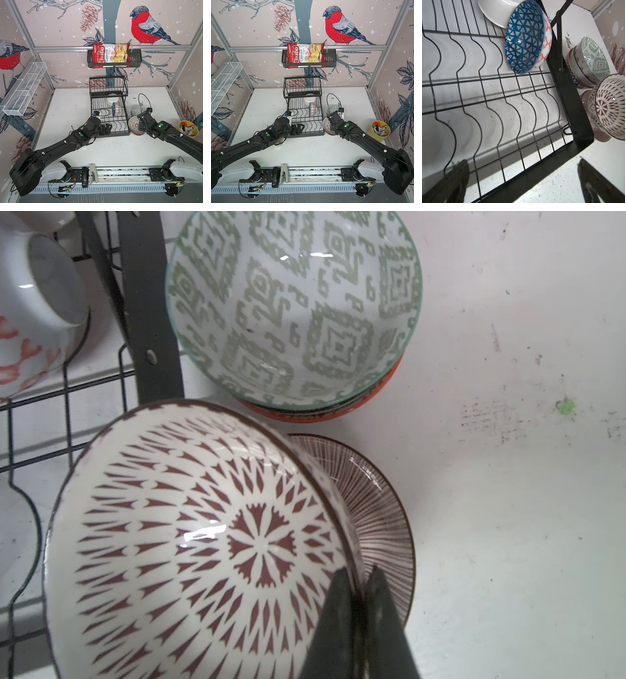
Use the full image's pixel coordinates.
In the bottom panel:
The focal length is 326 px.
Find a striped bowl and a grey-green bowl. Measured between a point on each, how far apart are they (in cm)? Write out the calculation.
Striped bowl: at (374, 496), depth ≈ 16.5 cm
Grey-green bowl: at (294, 281), depth ≈ 20.0 cm
Difference in the image plane ≈ 12.4 cm
Depth difference = 20.0 − 16.5 = 3.5 cm
Distance = √(difference in the image plane² + depth difference²) = √(12.4² + 3.5²) = 12.9 cm
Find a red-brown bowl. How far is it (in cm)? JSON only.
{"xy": [198, 550], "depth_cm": 13.9}
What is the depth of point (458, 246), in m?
0.258
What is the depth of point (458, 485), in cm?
21.8
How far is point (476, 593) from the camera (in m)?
0.204
